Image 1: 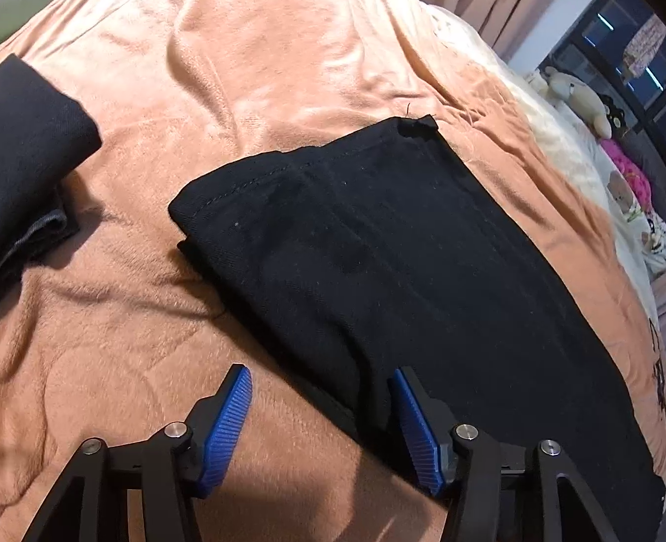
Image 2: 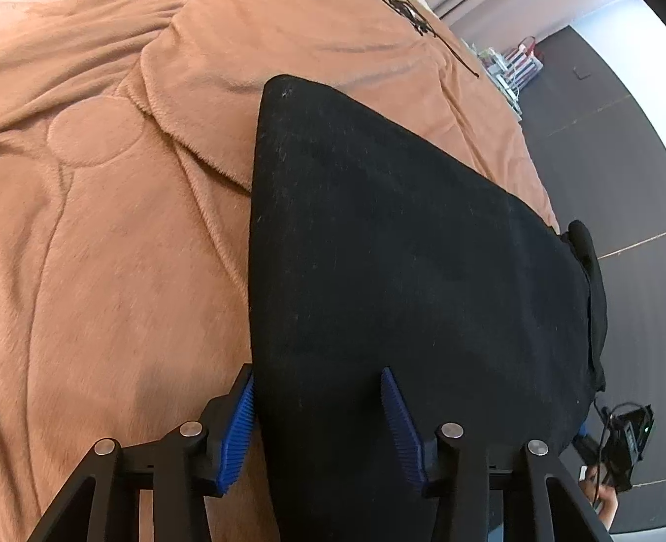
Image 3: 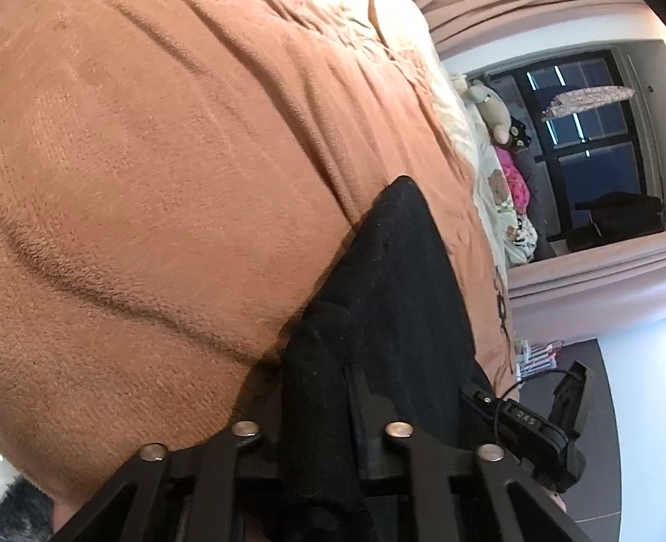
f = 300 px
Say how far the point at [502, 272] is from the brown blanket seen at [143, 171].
approx. 1246 millimeters

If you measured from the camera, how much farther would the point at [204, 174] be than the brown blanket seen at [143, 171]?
approx. 24 millimeters

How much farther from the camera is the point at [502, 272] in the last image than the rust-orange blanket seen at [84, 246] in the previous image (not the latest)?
992 millimeters

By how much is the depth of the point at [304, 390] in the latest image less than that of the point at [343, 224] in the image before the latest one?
51 millimeters

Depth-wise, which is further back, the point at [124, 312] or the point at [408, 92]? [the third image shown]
the point at [408, 92]

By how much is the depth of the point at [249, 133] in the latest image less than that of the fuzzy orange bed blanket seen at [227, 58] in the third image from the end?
47 millimeters

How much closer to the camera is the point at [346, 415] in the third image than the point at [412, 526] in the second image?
20 millimeters

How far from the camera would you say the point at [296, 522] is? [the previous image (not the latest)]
approx. 86 millimeters

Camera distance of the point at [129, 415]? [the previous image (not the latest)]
approx. 79 millimeters

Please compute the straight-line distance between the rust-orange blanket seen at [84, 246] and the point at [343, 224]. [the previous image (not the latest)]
approx. 114 millimeters

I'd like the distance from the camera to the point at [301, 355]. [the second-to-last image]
approx. 108 millimeters

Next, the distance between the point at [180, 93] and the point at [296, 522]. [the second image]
approx. 213 millimeters

